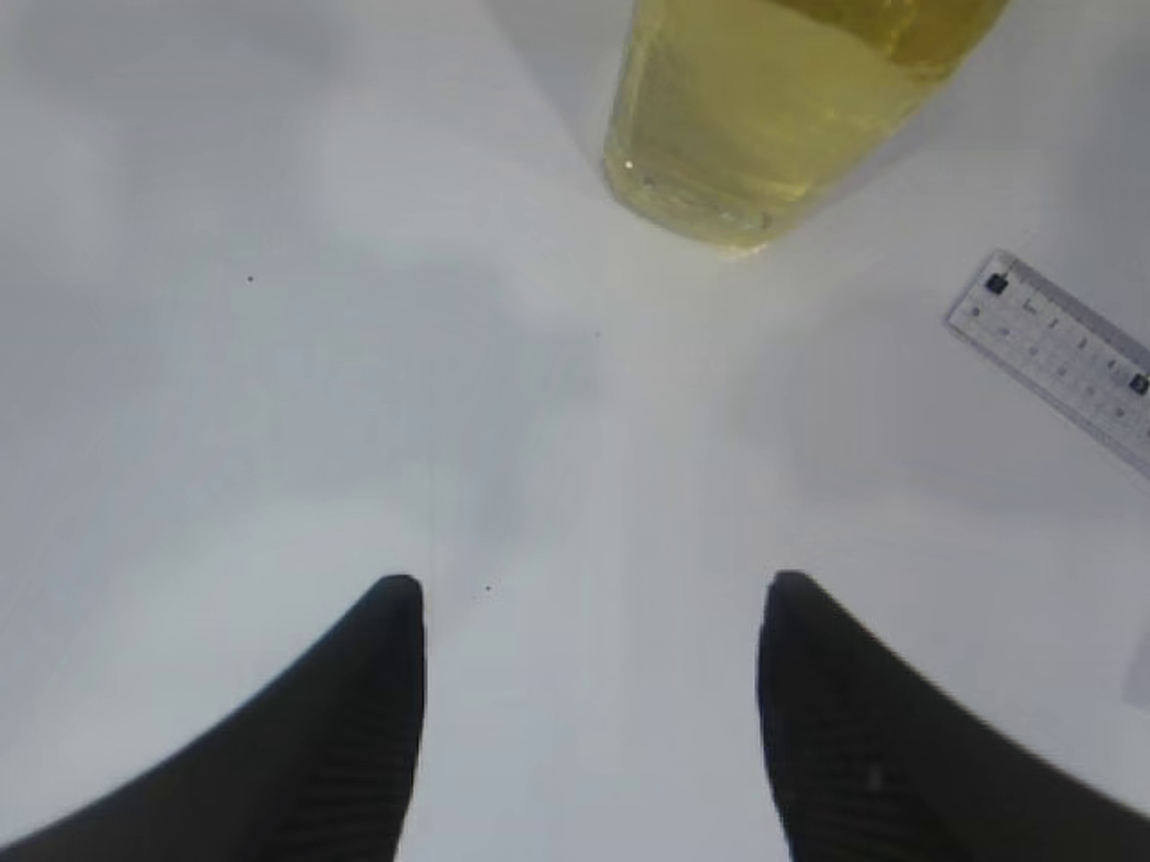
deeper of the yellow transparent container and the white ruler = white ruler
